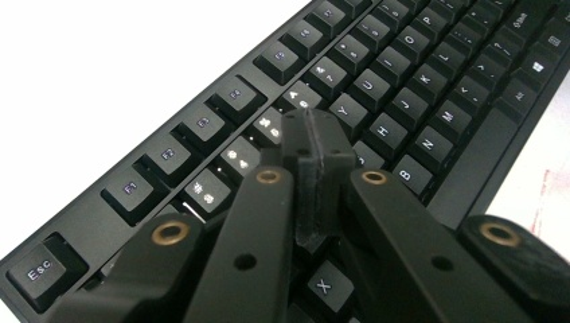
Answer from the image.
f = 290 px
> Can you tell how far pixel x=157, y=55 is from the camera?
Approximately 15.5 centimetres.
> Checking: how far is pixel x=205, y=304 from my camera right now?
Approximately 4.6 centimetres.
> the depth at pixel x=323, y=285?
Approximately 10.4 centimetres.
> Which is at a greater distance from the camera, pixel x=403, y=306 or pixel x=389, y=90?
Pixel x=389, y=90.
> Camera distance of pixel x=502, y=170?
Approximately 13.3 centimetres.
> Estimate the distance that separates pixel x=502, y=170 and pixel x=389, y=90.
Approximately 6.3 centimetres.
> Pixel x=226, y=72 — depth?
Approximately 13.3 centimetres.
